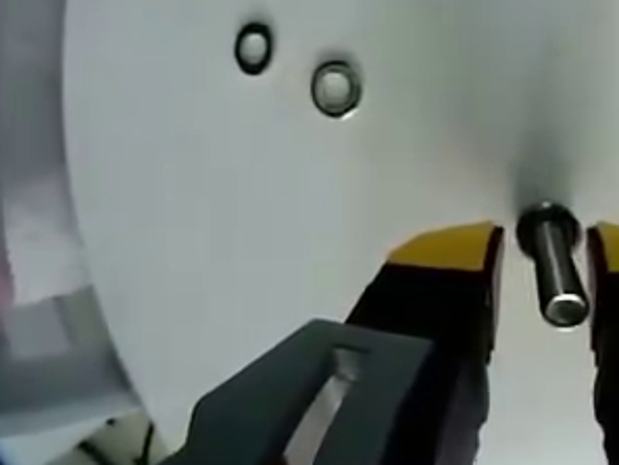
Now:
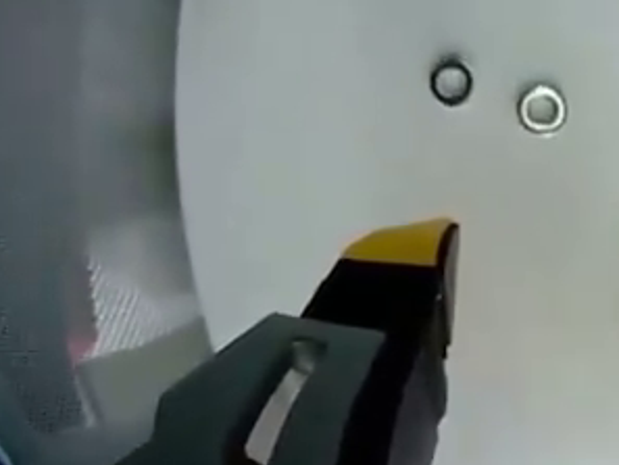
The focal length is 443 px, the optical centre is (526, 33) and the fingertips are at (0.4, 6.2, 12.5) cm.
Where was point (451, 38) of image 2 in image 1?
[259, 0]
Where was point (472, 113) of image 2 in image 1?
[271, 85]
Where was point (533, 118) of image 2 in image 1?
[325, 94]
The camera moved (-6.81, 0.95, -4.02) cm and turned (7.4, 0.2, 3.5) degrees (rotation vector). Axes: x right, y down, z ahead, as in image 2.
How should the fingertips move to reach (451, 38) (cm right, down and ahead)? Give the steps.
In image 1: (259, 0)
Lens distortion: too large to triangulate
Depth by eye ≈ 18.3 cm
Right of the camera = (x - centre x) × depth / focal length = (451 - 526) × 18.3 / 443 = -3.1 cm
Down from the camera = (y - centre y) × depth / focal length = (38 - 33) × 18.3 / 443 = 0.2 cm
From the fingertips = (right, down, depth) - fingertips = (-3.1, 0.2, 18.3) - (0.4, 6.2, 12.5) = (-3.5, -6.0, 5.8) cm
Between the fingers? no
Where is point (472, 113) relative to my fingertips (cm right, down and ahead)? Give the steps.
In image 1: (271, 85)
Lens distortion: too large to triangulate
Depth by eye ≈ 17.4 cm
Right of the camera = (x - centre x) × depth / focal length = (472 - 526) × 17.4 / 443 = -2.1 cm
Down from the camera = (y - centre y) × depth / focal length = (113 - 33) × 17.4 / 443 = 3.1 cm
From the fingertips = (right, down, depth) - fingertips = (-2.1, 3.1, 17.4) - (0.4, 6.2, 12.5) = (-2.5, -3.1, 4.9) cm
Between the fingers? no
